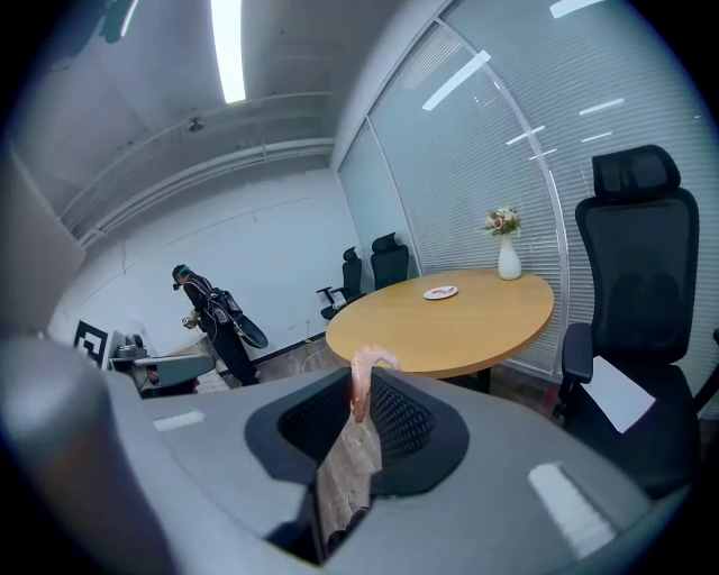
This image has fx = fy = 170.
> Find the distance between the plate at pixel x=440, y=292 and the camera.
About 27.6 inches from the camera.
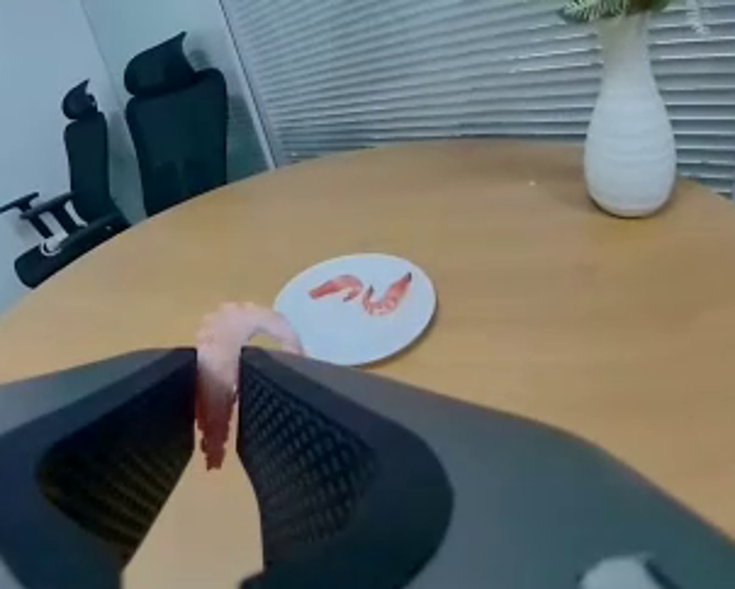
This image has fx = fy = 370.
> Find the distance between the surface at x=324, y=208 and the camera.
About 21.3 inches from the camera.
